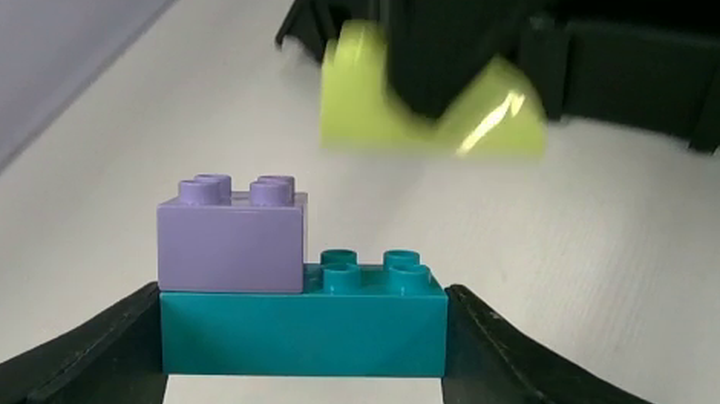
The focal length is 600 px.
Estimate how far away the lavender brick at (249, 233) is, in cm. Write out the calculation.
Real span: about 3.1 cm
Edge pixels: (158, 232), (305, 234)
Span in the image = sqrt((305 - 158)^2 + (234 - 232)^2) = 147 px
Distance = focal length * real span / span in the image = 600 * 3.1 / 147 = 12.7 cm
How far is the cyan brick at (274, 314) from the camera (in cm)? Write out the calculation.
Real span: about 6.2 cm
Edge pixels: (161, 314), (446, 314)
Span in the image = 446 - 161 = 285 px
Distance = focal length * real span / span in the image = 600 * 6.2 / 285 = 13.1 cm
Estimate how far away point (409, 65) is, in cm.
11.4
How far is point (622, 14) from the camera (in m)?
0.422
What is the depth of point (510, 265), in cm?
34.5
